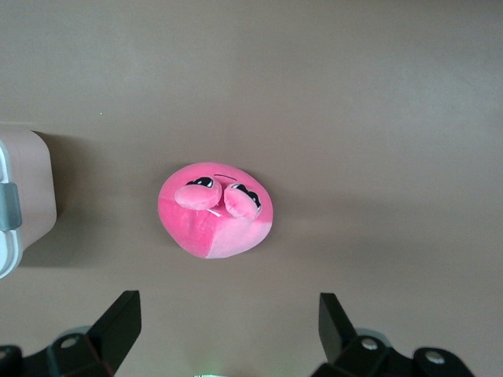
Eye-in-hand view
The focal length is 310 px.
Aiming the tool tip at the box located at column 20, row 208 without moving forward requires 313 mm to the left and 3 mm up.
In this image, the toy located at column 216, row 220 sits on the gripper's left.
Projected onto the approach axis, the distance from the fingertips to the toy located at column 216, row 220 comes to 263 mm.
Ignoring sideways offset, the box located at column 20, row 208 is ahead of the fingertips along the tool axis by 263 mm.
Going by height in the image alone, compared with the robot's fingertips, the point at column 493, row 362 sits lower.
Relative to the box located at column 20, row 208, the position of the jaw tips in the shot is lower.
